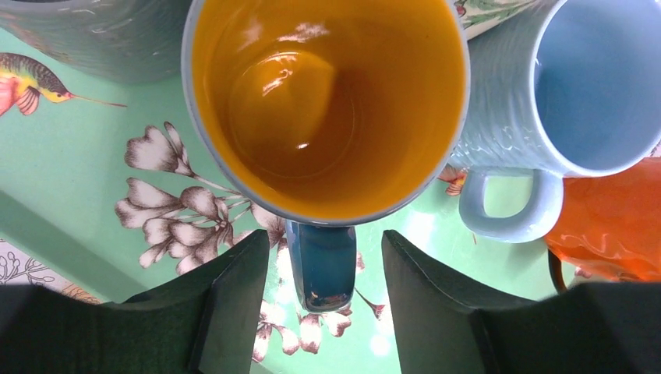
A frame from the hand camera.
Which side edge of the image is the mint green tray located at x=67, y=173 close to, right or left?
left

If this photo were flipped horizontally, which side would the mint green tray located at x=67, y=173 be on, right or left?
right

